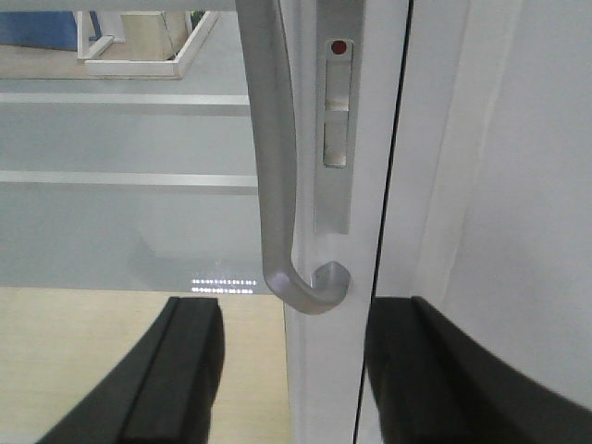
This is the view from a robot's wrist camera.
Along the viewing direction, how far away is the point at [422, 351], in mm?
88 mm

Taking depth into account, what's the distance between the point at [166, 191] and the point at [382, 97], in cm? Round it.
20 cm

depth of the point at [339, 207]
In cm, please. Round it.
33 cm

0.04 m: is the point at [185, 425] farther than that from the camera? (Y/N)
Y

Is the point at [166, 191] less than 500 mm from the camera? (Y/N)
Y

